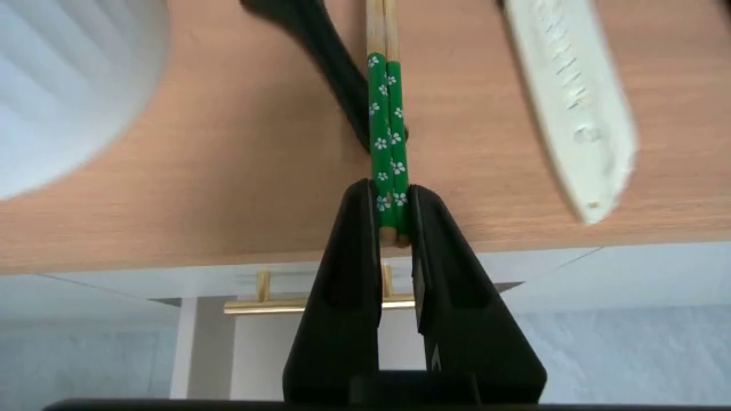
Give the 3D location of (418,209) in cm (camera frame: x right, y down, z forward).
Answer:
(1.7, 0.2, 11.4)

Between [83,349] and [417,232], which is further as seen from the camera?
[83,349]

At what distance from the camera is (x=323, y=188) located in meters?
0.200

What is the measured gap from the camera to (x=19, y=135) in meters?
0.155

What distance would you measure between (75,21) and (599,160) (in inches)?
10.07

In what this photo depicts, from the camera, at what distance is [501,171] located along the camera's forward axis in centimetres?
20.6

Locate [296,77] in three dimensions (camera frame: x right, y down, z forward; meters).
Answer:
(-0.040, -0.076, 0.224)

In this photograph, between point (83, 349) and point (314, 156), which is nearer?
point (314, 156)

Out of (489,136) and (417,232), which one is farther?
(489,136)

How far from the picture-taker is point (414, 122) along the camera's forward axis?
21.8 cm

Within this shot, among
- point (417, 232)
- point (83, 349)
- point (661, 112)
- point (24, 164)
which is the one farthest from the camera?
point (83, 349)

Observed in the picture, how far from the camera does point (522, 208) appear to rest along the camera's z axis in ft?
0.659

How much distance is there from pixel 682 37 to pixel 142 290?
469mm

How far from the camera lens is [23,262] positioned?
0.186 meters

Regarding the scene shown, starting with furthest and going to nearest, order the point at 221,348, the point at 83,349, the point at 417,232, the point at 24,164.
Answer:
the point at 83,349 → the point at 221,348 → the point at 24,164 → the point at 417,232

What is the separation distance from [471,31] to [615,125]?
10.5cm

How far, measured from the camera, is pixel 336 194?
0.198 metres

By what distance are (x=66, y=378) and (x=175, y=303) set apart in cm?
74.0

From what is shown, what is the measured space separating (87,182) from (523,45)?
25.8cm

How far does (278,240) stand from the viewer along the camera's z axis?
0.189 meters

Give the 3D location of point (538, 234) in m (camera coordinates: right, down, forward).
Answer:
(0.093, 0.016, 0.199)

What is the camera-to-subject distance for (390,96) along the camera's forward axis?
0.465 ft
